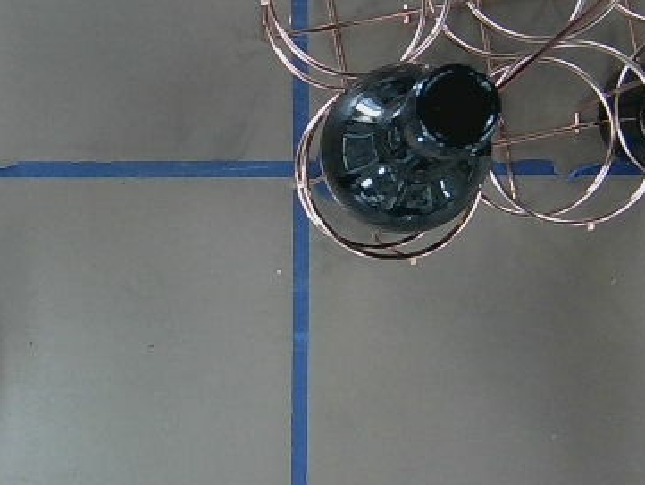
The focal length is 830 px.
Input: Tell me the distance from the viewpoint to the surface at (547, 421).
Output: I'd say 52.5 centimetres.
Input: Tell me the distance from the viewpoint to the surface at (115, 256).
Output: I'd say 49.8 centimetres.
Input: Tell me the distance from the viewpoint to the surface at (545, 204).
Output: I'd say 51.1 centimetres.
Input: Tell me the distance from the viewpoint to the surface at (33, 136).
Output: I'd say 48.8 centimetres.
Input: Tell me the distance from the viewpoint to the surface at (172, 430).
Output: I'd say 51.0 centimetres.
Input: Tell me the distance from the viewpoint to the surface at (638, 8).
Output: I'd say 50.5 centimetres.
